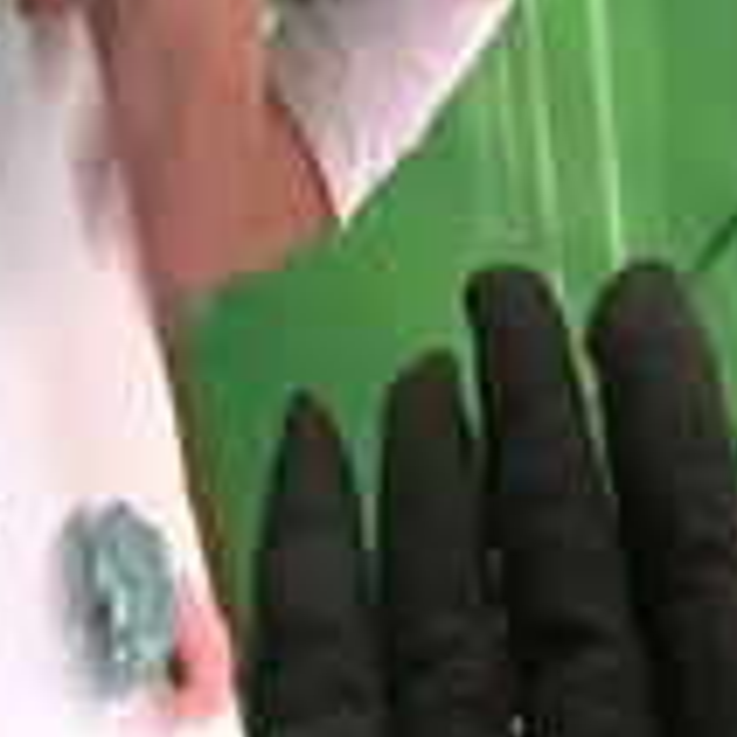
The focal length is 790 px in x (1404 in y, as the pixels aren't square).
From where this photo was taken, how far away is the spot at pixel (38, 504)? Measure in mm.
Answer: Around 314 millimeters
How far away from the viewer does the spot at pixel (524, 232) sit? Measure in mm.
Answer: Around 1452 millimeters
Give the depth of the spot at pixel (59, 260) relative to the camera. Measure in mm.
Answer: Around 368 millimeters
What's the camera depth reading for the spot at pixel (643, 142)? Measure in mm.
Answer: Around 1457 millimeters
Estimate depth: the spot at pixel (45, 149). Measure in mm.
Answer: Around 376 millimeters
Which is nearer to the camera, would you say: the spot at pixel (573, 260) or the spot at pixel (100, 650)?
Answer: The spot at pixel (100, 650)
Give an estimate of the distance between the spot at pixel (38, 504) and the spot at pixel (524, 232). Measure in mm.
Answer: Around 1222 millimeters
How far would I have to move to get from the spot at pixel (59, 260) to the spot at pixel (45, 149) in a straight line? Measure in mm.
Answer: Around 29 millimeters
